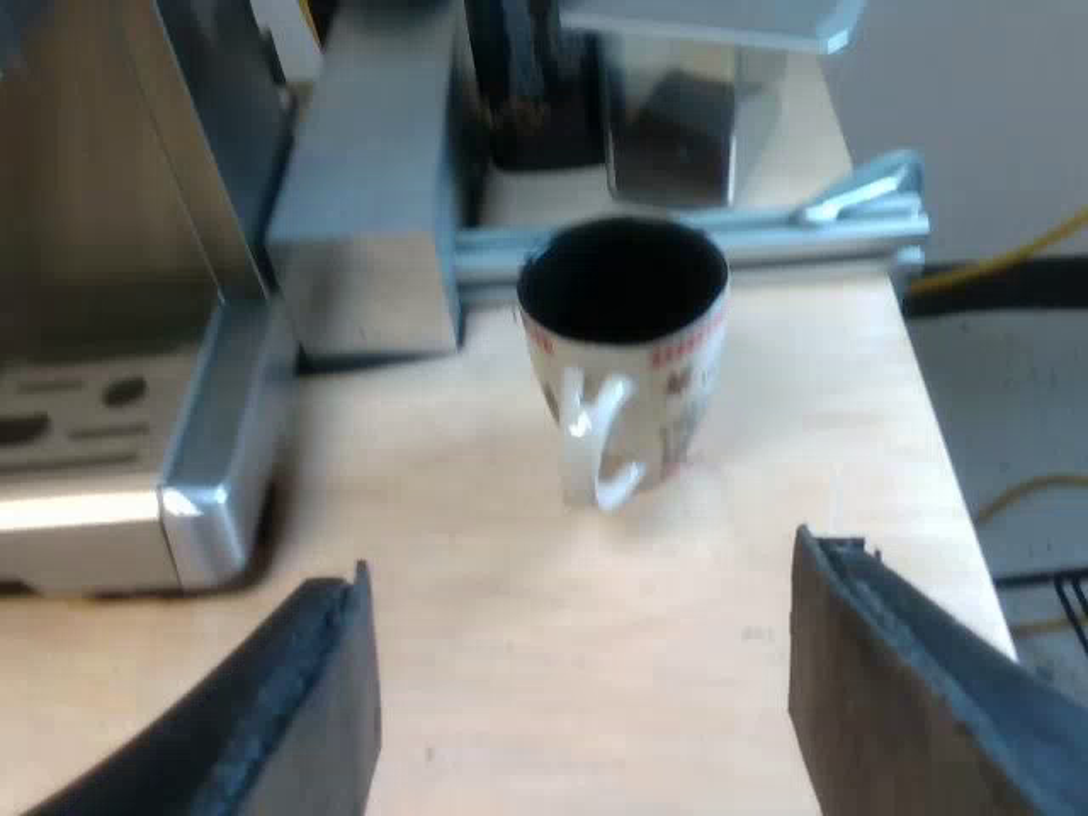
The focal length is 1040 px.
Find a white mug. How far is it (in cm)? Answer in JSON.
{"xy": [628, 347], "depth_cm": 37.4}
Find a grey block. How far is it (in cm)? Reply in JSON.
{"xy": [366, 187], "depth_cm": 49.9}
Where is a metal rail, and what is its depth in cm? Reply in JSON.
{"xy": [801, 221], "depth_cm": 52.9}
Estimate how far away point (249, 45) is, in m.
0.520
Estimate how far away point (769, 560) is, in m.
0.422
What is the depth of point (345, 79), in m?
0.580
